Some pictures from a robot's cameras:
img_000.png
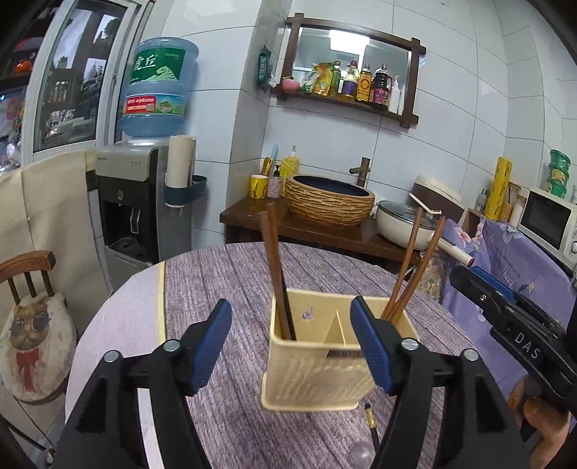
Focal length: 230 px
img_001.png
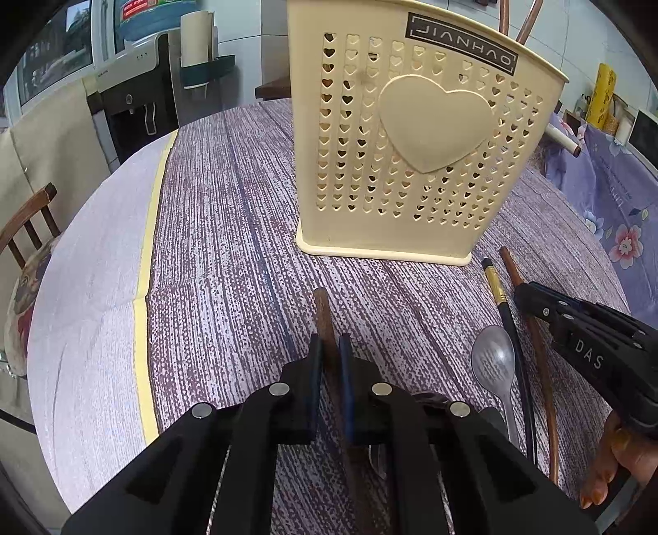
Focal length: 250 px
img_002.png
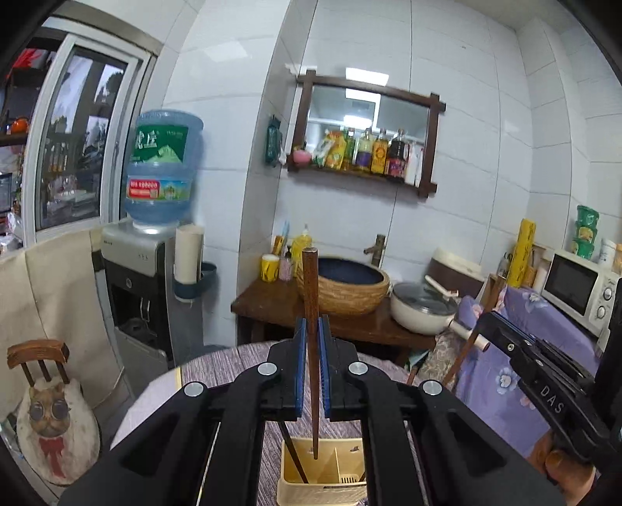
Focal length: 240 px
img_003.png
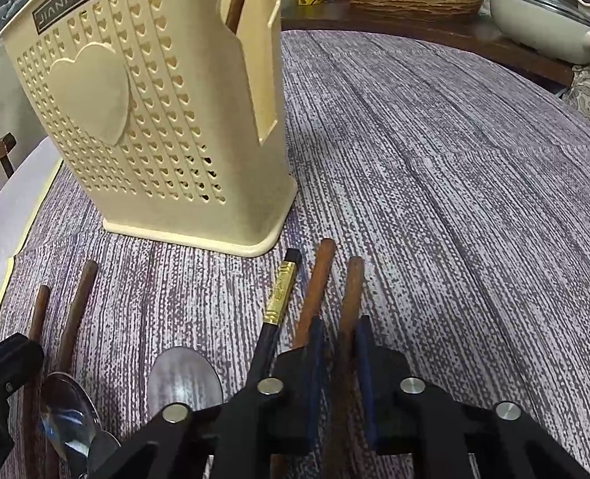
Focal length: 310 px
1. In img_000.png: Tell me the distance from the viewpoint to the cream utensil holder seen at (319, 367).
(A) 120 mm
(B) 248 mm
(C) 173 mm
C
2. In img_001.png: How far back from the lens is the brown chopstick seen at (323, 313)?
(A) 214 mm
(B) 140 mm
B
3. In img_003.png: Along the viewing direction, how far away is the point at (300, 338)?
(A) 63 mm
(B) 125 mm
B
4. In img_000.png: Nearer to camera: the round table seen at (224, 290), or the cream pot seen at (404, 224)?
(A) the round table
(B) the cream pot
A
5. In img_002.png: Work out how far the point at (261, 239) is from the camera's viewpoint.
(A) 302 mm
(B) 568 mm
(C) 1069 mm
C
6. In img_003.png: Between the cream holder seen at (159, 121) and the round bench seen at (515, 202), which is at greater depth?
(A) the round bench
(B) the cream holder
A
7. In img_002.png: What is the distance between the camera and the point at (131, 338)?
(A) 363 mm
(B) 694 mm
B
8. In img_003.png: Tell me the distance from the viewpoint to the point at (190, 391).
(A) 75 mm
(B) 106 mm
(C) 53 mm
B
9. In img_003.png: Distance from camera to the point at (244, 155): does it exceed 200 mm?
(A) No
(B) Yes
A
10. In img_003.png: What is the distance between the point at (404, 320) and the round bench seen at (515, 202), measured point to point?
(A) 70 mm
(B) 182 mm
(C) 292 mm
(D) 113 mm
D
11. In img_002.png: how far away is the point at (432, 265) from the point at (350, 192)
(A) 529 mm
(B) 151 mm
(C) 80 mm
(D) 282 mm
A
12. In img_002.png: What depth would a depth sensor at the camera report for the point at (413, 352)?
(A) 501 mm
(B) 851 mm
B
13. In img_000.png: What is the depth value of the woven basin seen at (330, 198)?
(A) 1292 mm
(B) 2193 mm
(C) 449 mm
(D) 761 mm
D
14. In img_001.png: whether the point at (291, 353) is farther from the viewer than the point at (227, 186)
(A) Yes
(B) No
B
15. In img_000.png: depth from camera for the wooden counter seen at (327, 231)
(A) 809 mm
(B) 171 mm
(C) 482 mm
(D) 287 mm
A
